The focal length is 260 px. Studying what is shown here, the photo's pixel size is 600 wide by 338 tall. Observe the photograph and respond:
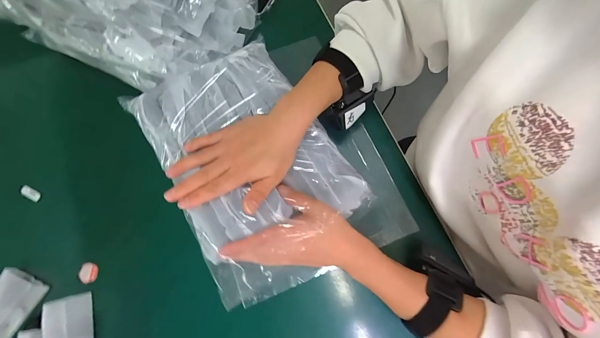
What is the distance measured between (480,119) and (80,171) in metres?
0.511

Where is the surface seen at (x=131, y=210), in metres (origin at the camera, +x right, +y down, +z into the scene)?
(-0.255, 0.063, 0.388)

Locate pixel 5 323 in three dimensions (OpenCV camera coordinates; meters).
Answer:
(-0.348, 0.183, 0.303)

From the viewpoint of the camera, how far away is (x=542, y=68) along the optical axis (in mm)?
180

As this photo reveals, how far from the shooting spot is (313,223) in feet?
0.974

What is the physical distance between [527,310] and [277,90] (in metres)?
0.357

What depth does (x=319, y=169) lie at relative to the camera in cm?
33.2

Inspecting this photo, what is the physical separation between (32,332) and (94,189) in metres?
0.178

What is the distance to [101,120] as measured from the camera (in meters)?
0.375

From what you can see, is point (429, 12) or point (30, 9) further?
point (30, 9)

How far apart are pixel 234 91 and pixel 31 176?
0.325m

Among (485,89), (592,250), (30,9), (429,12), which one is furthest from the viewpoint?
(30,9)

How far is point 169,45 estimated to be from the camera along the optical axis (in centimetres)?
34.4

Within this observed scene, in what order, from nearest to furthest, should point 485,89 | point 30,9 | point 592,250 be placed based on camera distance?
1. point 592,250
2. point 485,89
3. point 30,9

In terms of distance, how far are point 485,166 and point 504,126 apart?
0.146 feet

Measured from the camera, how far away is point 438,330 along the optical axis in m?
0.253

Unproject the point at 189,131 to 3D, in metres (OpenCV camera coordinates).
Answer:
(-0.138, -0.047, 0.320)

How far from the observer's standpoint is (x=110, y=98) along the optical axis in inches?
14.58

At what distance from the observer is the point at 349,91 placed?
316 millimetres

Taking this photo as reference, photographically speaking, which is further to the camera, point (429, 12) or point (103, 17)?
point (103, 17)

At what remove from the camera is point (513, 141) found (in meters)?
0.207

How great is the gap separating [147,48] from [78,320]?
33.4 cm

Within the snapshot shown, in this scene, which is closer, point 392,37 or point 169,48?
point 392,37
